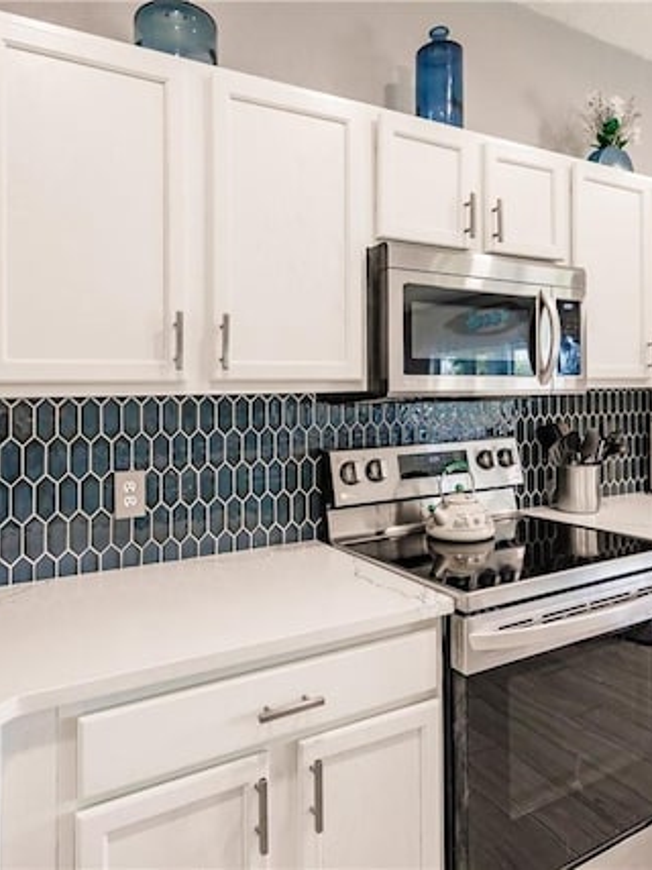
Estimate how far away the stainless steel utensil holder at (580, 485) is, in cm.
229.9
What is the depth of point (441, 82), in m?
1.917
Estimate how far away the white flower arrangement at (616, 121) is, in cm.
247.1
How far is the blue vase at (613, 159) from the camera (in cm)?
240.4
